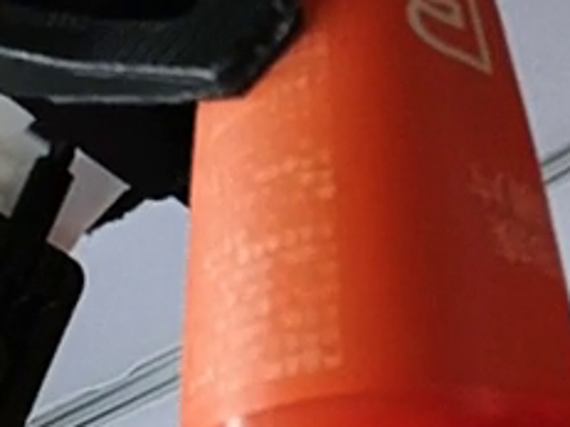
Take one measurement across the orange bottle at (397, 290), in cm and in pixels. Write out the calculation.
Real size ≈ 4.4 cm
Edges: (187, 312), (560, 274)
Size in pixels = √((560 - 187)² + (312 - 274)²) = 375 px
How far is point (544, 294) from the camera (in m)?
0.09
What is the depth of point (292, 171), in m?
0.10
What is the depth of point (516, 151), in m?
0.10
